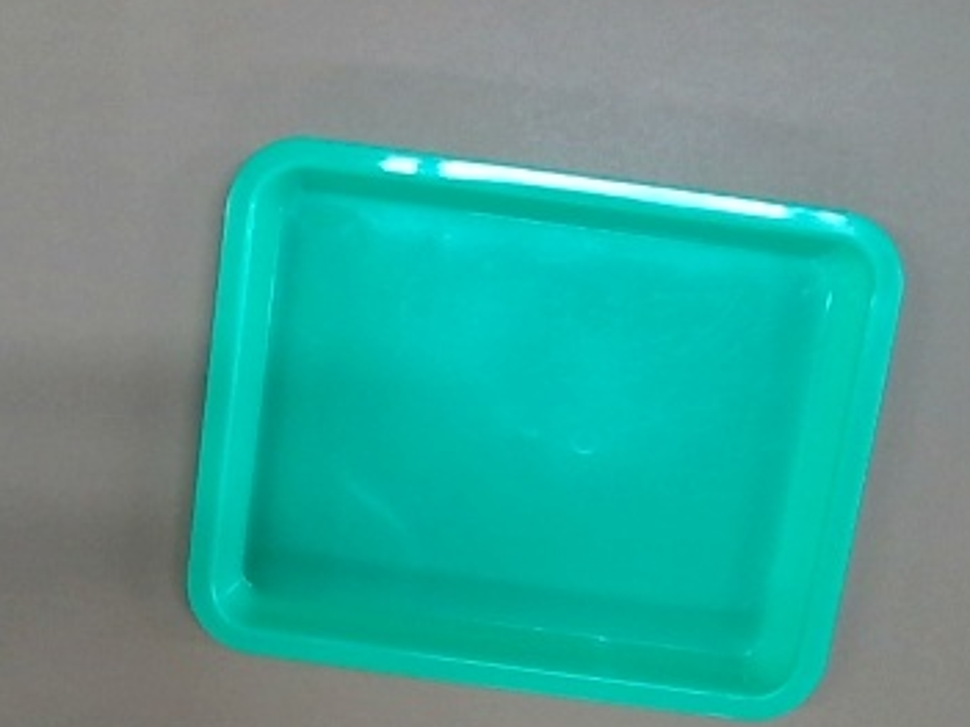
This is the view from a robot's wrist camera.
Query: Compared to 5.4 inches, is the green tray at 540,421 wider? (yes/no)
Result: yes
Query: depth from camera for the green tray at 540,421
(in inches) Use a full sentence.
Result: Measured from the camera, the green tray at 540,421 is 22.0 inches away.
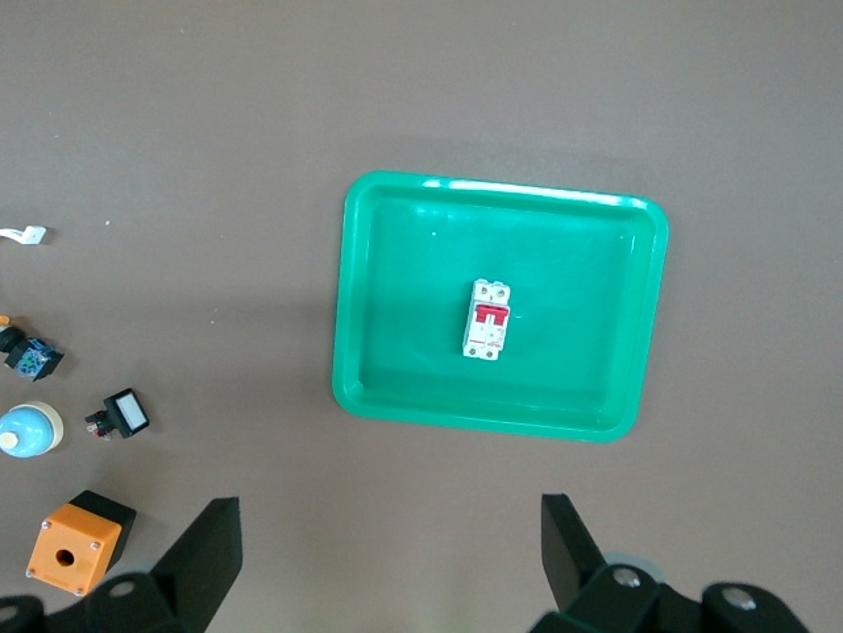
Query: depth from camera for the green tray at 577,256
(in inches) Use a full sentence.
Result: Measured from the camera, the green tray at 577,256 is 21.6 inches away.
